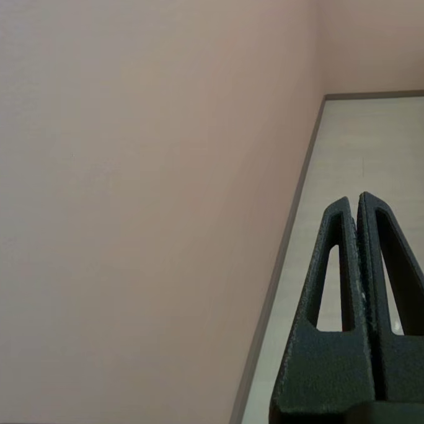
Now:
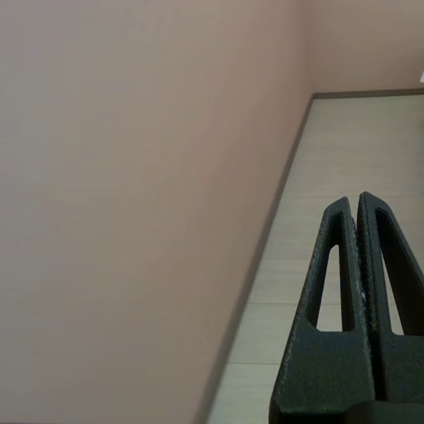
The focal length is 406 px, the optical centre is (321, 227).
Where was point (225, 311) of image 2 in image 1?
[252, 323]
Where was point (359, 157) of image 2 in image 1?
[377, 160]
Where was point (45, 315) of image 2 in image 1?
[86, 344]
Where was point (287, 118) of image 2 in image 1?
[305, 120]
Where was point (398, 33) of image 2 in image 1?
[413, 34]
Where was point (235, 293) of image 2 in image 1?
[261, 304]
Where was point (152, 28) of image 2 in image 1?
[185, 31]
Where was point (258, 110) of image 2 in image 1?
[280, 113]
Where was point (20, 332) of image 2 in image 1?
[62, 366]
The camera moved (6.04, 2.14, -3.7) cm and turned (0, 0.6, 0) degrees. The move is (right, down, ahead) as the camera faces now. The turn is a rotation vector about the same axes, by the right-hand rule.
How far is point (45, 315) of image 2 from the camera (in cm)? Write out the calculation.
In image 1: (86, 344)
Lens distortion: too large to triangulate
Depth ≈ 43.1 cm
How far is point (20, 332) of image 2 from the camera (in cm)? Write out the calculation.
In image 1: (62, 366)
Lens distortion: too large to triangulate
Depth ≈ 39.9 cm
